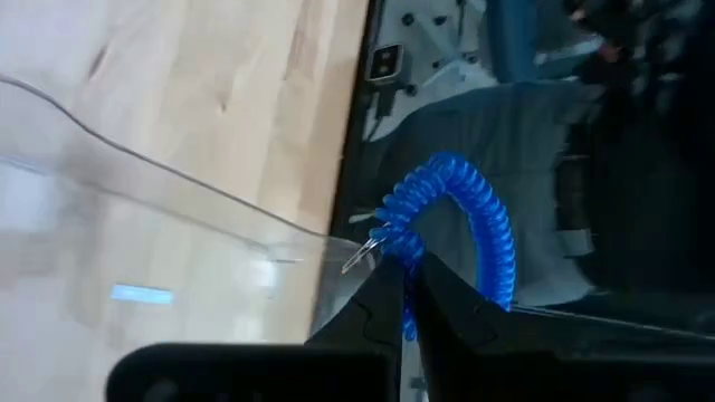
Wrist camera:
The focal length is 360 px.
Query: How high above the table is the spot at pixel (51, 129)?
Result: roughly 0.0 cm
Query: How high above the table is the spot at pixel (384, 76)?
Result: roughly 3.9 cm
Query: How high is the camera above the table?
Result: roughly 28.2 cm
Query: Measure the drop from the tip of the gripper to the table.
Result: roughly 21.8 cm
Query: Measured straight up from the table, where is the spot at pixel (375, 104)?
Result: roughly 2.4 cm
